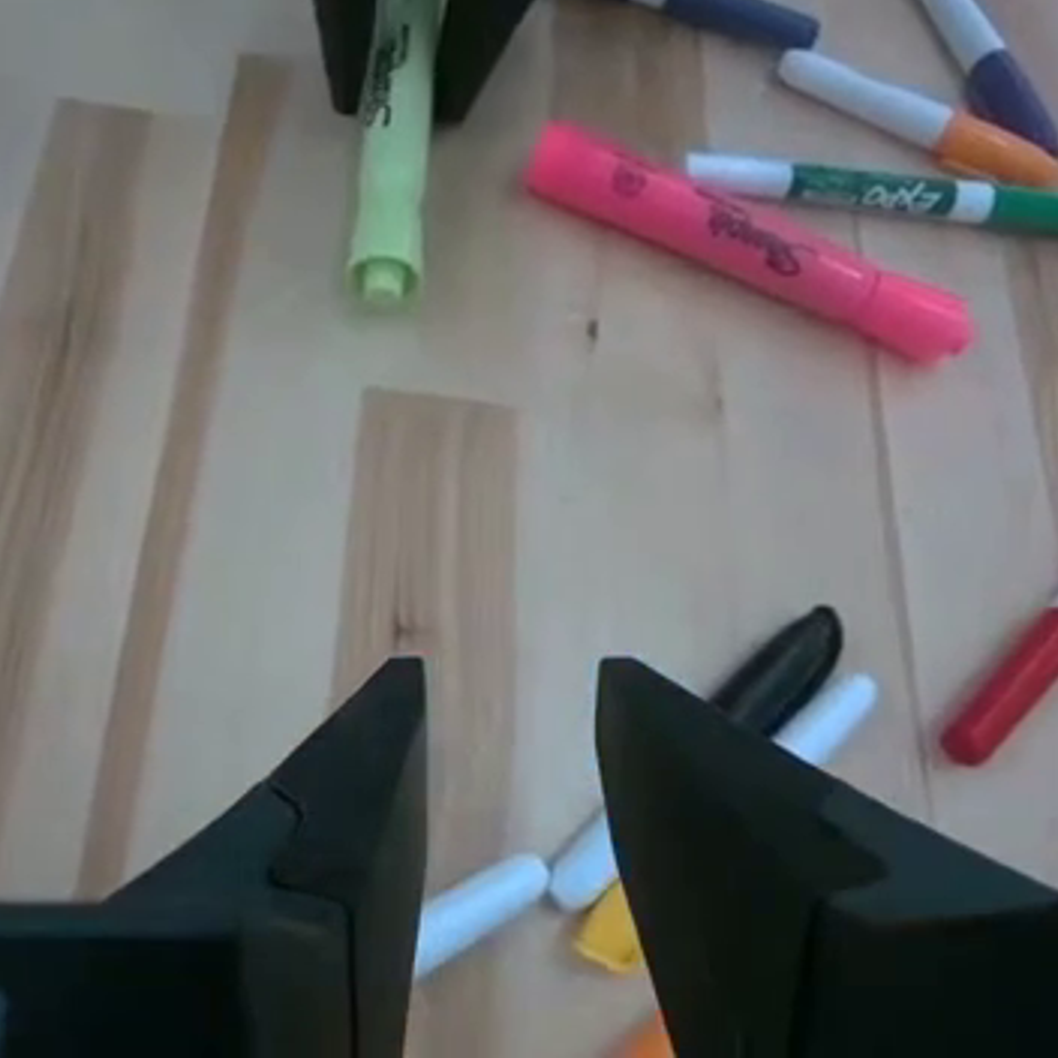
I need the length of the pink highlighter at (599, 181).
5 inches
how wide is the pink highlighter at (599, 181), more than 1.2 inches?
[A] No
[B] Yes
[A]
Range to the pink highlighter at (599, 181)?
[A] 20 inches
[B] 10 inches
[B]
